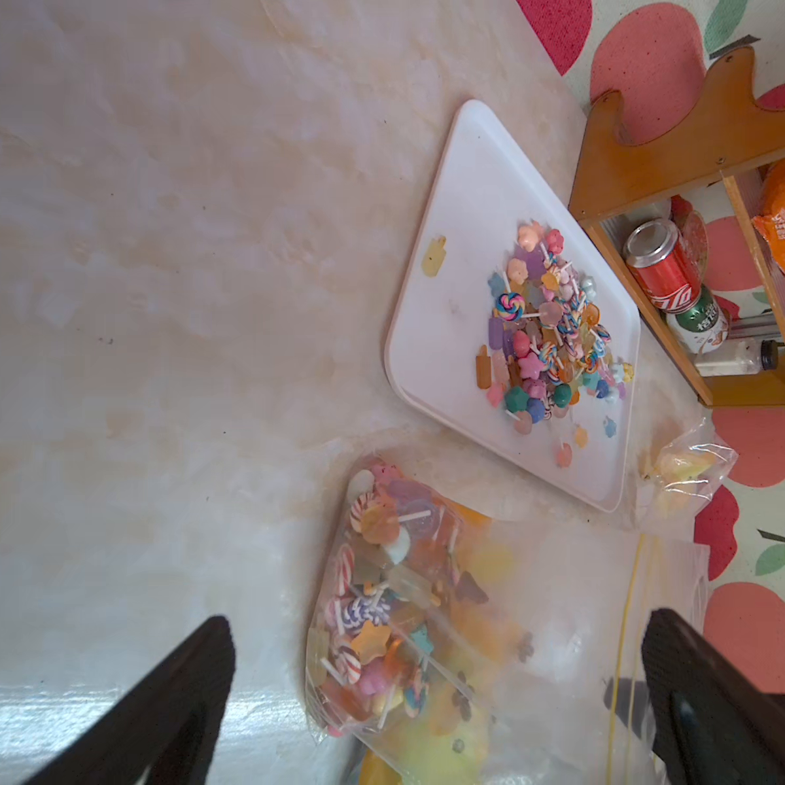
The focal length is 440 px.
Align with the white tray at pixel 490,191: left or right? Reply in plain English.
The lateral correction needed for the white tray at pixel 490,191 is to the right.
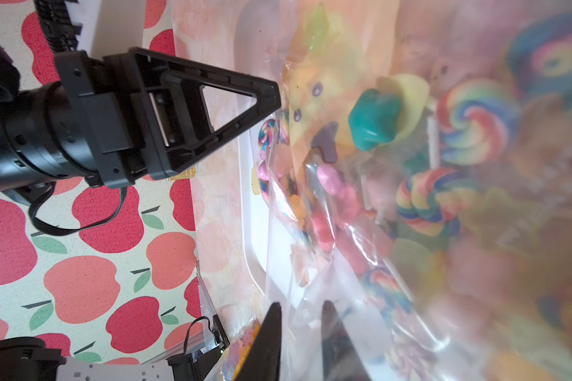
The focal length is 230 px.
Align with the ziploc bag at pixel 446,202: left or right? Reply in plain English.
The lateral correction needed for the ziploc bag at pixel 446,202 is to the right.
